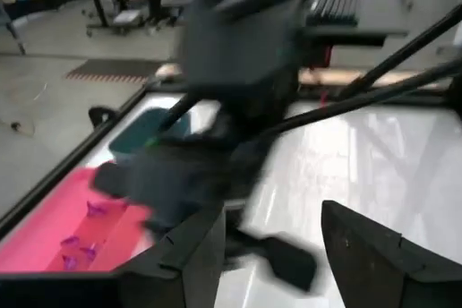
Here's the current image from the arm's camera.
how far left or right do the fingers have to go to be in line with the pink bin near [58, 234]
In the left-right direction, the pink bin near [58, 234] is displaced from the claw by 0.276 meters to the left.
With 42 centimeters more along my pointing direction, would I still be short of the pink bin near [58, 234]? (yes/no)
No
